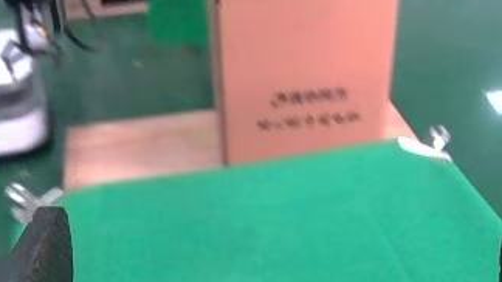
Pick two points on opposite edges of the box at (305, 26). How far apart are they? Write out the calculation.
Actual span ≈ 37.9 cm
Endpoints: (212, 34), (396, 20)
Apparent span = √((396 − 212)² + (34 − 20)²) = 185 px
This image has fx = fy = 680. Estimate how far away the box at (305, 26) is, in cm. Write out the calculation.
Distance from the camera = focal length × actual span ÷ apparent span = 680 × 37.9 ÷ 185 = 139.3 cm
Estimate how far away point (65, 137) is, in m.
2.16
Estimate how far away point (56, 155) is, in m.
2.15
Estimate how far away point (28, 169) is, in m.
2.10
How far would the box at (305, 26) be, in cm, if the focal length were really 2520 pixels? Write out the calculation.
Distance from the camera = focal length × actual span ÷ apparent span = 2520 × 37.9 ÷ 185 = 516.3 cm
